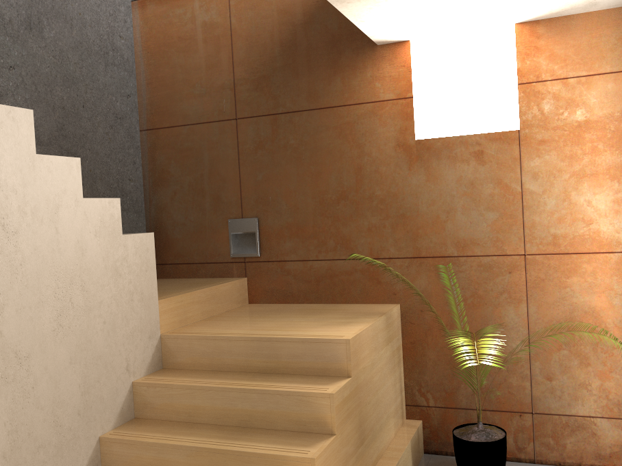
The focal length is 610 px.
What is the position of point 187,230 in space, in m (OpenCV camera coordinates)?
(-0.87, -0.02, 4.29)

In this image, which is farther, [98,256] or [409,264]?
[409,264]

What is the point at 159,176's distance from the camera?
14.3 feet

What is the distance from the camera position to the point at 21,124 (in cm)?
242

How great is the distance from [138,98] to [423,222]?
2243 millimetres

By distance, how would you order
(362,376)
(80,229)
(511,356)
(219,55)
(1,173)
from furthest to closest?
(219,55) > (511,356) > (362,376) > (80,229) > (1,173)

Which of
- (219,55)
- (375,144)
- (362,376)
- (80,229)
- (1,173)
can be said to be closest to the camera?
(1,173)

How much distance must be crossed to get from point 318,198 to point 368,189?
33cm

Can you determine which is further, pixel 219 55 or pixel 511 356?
pixel 219 55

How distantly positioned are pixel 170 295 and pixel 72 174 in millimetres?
986

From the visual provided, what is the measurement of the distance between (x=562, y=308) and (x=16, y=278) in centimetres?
277

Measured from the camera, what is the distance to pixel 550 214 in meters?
3.40

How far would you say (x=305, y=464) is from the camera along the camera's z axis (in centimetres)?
239

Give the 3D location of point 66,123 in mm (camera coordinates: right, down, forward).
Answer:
(-1501, -672, 3732)

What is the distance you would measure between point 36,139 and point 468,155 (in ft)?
8.23

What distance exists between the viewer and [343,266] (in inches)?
153

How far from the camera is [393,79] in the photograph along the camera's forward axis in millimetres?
3692

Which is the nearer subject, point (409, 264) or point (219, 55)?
point (409, 264)

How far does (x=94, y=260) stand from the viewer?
2.78 metres

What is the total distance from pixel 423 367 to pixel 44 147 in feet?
8.59

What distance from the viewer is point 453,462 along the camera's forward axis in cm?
360

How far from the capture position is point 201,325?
11.2 ft

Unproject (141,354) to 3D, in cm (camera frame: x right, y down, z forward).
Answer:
(-85, 61, 306)
